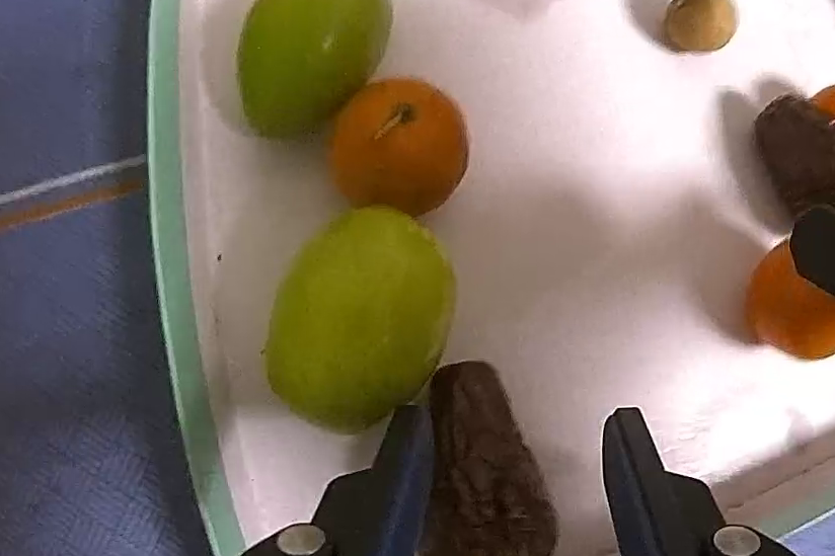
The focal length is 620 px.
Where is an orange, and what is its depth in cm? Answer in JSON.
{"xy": [399, 144], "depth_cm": 14.1}
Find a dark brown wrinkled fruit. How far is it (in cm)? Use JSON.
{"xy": [483, 478], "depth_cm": 11.5}
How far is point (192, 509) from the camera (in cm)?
13.4
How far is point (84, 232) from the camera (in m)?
0.141
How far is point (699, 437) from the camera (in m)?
0.177
